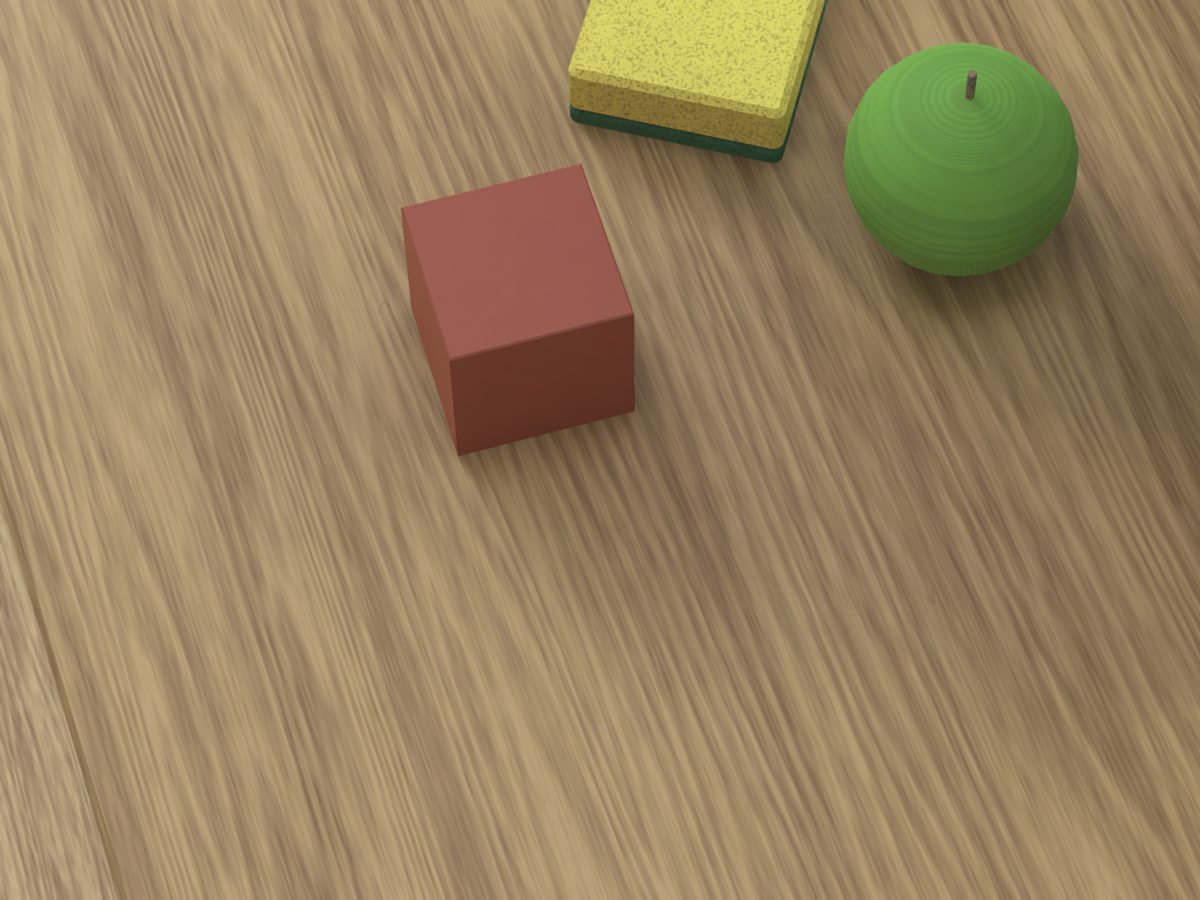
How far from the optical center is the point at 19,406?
956mm

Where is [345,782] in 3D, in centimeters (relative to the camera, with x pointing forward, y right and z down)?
(89.8, -6.5, 8.6)

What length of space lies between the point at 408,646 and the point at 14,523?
113mm

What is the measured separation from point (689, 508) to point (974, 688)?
91mm

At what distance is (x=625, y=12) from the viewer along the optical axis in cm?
99.1

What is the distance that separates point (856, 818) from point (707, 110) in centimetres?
21.2

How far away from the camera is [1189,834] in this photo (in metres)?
0.888

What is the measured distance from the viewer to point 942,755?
0.900 meters

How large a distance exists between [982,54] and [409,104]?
170 millimetres

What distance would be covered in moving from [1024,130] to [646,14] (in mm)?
123

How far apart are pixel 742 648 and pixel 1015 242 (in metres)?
0.134

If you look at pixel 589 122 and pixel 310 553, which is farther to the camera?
pixel 589 122

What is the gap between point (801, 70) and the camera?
39.07 inches

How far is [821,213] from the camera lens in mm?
985

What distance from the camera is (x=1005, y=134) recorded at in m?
0.929

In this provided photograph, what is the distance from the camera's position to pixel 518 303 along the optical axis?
91.2 centimetres

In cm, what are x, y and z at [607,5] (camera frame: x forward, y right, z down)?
(99.2, 0.2, -12.6)

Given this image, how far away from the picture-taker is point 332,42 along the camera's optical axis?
101.7cm

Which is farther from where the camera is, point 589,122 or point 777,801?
point 589,122

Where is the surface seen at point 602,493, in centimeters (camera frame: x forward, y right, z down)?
(94.0, 0.1, 1.2)
